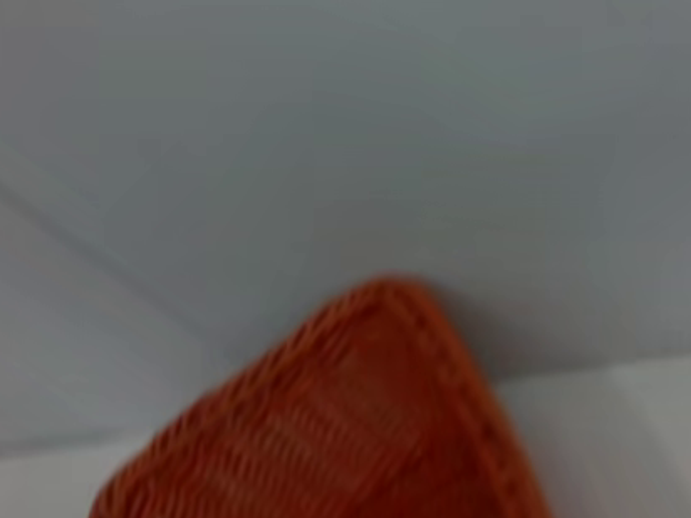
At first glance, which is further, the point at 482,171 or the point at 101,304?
the point at 101,304

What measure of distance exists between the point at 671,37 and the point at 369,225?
0.514 ft

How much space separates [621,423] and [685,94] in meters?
0.199

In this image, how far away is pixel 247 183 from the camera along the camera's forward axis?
40.4 cm

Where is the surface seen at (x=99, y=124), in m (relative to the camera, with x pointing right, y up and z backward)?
(-0.092, 0.051, -0.392)

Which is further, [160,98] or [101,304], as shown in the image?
[101,304]

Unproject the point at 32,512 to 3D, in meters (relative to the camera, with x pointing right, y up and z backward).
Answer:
(-0.205, -0.167, -0.706)

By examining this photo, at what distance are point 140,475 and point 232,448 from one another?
1.74 inches

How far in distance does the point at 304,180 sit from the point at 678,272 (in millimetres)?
153

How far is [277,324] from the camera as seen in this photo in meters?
0.503

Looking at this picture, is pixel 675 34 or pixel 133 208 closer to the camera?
pixel 675 34

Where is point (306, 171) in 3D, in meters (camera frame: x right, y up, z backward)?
(-0.015, 0.033, -0.390)

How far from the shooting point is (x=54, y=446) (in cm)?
71.9

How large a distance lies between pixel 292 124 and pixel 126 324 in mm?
207

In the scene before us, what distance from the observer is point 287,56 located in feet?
1.107

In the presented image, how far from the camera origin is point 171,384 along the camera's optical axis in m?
0.590

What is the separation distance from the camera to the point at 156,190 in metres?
0.422

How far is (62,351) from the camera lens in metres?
0.580

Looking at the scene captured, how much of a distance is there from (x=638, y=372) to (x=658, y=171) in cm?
15.3

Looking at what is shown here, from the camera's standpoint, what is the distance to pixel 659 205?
36.3 centimetres

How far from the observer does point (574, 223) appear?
38.6cm
